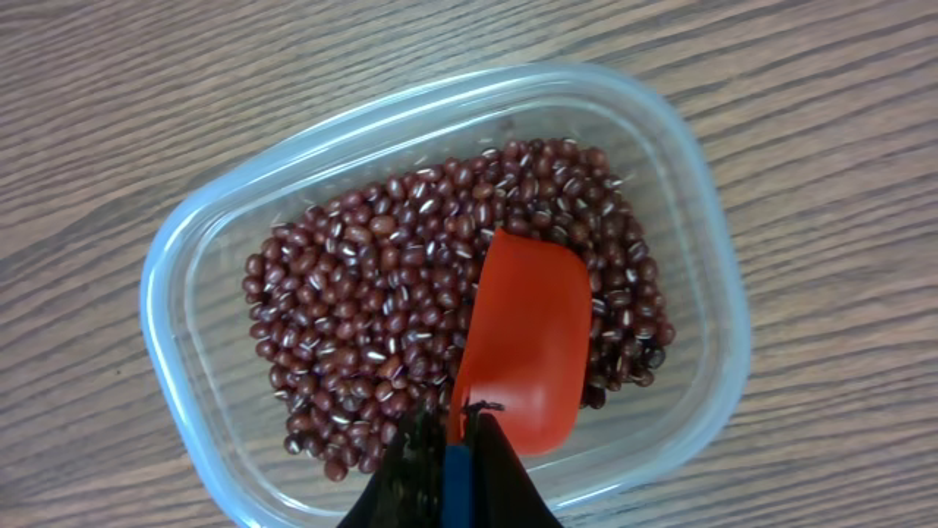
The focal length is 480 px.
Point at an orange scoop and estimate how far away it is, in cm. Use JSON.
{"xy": [522, 368], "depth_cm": 12.1}
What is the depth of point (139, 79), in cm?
19.8
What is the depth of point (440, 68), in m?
0.19
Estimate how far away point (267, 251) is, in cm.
15.5
